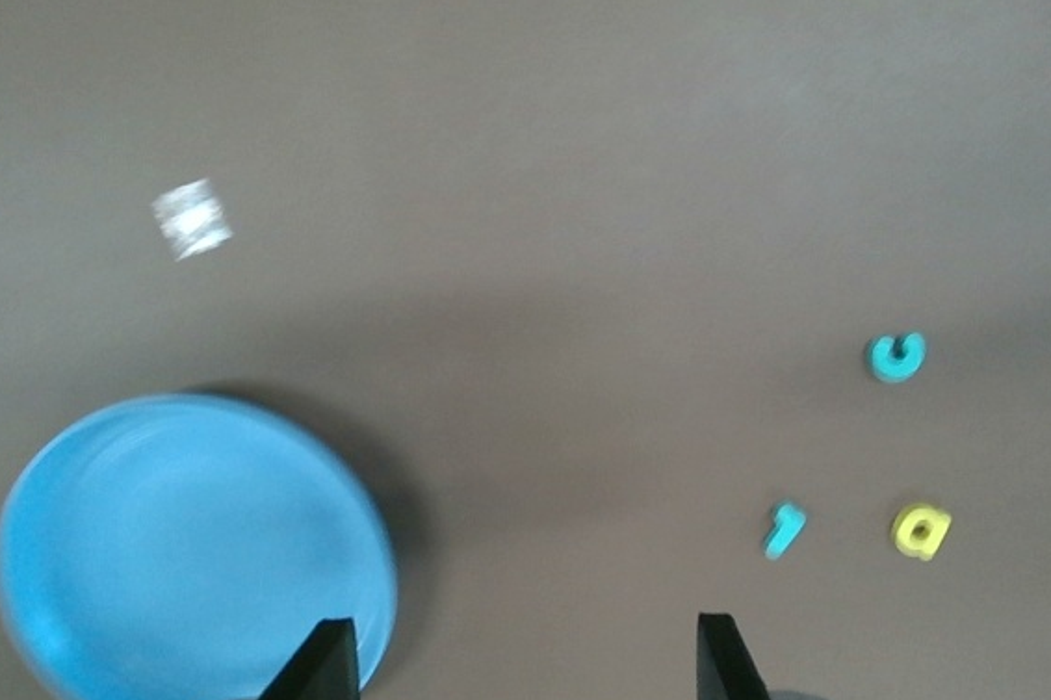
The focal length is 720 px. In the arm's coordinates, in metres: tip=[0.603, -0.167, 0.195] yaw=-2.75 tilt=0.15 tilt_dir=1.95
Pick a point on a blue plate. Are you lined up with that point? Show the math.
Blue plate: pixel (182, 531)
Spot straight below the gripper: (553, 397)
Gap right in the image ≈ -0.196 m
Gap up in the image ≈ -0.067 m
Image right, in the arm's axes = (cos(yaw), sin(yaw)) = (cos(-2.75), sin(-2.75)) = (-0.924, -0.382)
Image up, in the arm's axes = (-sin(yaw), cos(yaw)) = (0.382, -0.924)
Move = gap right × image right + gap up × image up = -0.196 × (-0.924, -0.382) + (-0.067) × (0.382, -0.924) = (0.156, 0.137) m
New position = tip + move = (0.603, -0.167) + (0.156, 0.137) = (0.759, -0.030) m
Distance to move = √(0.156² + 0.137²) = 0.208 m
Lined up (within 0.02 m)? 0.208 ≥ 0.02, so no
